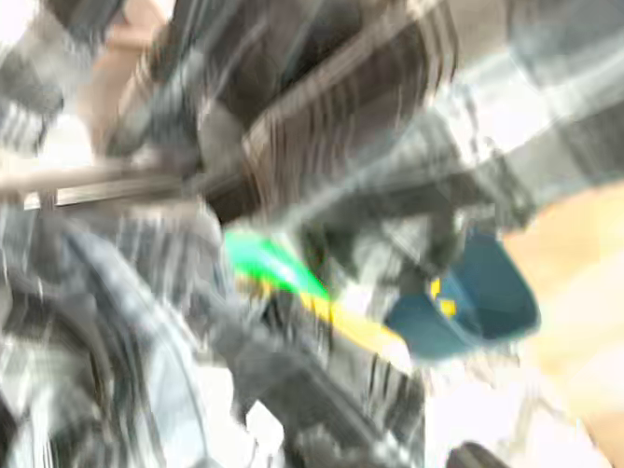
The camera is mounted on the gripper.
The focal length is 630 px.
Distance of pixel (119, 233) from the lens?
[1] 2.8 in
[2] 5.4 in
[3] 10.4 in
[3] 10.4 in
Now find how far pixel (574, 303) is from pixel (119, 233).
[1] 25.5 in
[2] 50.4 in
[1] 25.5 in
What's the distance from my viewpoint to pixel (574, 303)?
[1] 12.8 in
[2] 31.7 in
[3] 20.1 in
[2] 31.7 in
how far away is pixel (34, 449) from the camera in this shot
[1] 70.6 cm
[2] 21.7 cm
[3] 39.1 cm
[2] 21.7 cm
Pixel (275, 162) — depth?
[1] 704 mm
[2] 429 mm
[2] 429 mm
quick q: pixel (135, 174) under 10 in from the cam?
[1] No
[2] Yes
[1] No
